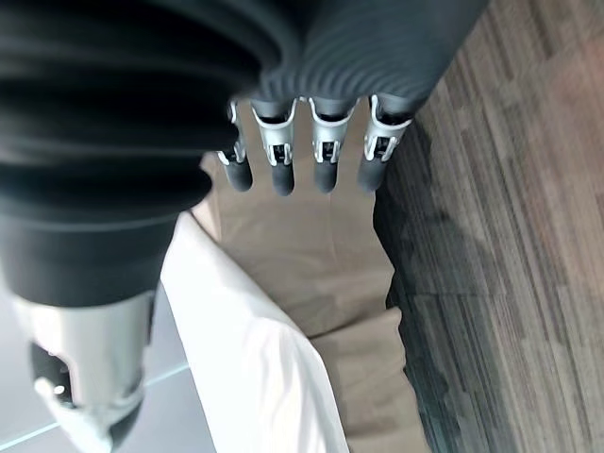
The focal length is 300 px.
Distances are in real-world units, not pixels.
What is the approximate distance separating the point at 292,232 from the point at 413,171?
0.353m

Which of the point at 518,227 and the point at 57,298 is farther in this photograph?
the point at 518,227

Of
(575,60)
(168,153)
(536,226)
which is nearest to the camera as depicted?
(168,153)

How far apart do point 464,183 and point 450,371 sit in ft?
1.562

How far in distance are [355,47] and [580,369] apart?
755 millimetres

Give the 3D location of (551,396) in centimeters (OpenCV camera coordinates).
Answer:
(52.6, 31.1, 58.9)

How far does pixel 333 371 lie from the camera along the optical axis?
541mm

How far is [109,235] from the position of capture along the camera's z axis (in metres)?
0.062

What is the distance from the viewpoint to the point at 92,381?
80 mm

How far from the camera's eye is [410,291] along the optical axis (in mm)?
786

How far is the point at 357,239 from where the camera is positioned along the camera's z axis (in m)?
0.565

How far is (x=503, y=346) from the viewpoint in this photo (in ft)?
2.098

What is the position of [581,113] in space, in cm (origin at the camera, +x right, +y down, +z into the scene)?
(44.9, -19.4, 44.9)

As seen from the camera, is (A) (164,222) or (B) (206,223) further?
(B) (206,223)

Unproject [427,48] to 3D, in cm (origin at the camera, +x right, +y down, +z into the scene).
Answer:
(3.4, -4.7, 7.2)

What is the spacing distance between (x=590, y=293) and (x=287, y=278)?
51.3 cm

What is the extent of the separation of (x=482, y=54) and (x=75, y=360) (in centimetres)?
69.8

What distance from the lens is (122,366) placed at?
0.278ft

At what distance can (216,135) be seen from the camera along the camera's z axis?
2.59 inches

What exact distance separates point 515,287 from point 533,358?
0.152 m

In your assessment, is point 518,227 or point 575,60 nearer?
point 575,60

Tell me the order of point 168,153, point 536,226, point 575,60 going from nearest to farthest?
point 168,153 → point 575,60 → point 536,226

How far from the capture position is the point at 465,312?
0.684 m
